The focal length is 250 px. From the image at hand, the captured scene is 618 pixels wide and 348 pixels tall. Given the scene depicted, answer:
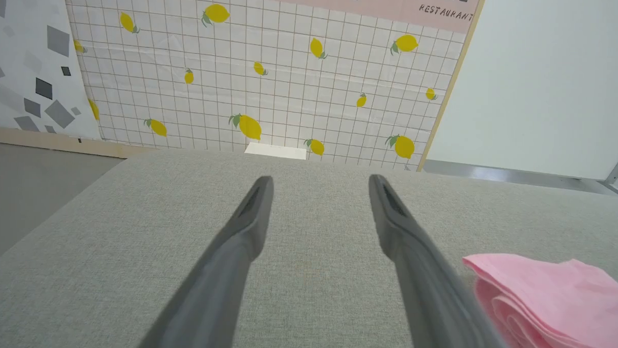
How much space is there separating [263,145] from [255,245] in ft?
2.943

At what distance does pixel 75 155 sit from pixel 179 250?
3.706ft

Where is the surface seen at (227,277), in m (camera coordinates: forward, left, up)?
(0.070, 0.023, -0.028)

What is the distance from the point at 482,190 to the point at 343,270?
0.328 m

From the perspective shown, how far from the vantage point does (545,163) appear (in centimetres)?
119.2

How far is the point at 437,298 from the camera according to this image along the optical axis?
0.211 feet

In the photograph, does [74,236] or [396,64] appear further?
[396,64]

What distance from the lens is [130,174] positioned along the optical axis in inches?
14.50

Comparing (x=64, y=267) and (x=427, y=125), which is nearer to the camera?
(x=64, y=267)

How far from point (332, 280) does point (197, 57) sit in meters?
0.832

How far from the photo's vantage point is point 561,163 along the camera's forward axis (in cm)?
119.2

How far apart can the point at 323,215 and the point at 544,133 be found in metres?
1.356

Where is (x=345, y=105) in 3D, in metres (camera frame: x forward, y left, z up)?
(0.881, -0.130, 0.245)

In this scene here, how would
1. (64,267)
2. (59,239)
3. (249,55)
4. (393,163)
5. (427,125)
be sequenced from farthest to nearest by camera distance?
(393,163), (427,125), (249,55), (59,239), (64,267)

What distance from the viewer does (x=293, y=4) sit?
72.3 centimetres

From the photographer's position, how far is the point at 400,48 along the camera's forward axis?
0.784 m

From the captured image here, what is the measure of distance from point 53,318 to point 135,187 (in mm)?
181

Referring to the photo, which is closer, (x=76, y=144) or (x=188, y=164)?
(x=188, y=164)

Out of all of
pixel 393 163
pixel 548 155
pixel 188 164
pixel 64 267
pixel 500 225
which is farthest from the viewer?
pixel 548 155

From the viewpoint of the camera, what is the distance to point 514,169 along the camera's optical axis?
3.982 feet

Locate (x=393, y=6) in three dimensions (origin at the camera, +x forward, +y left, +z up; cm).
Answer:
(72.4, -25.5, 50.4)

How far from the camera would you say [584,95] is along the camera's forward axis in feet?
3.328

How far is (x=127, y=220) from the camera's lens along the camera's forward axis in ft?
0.916
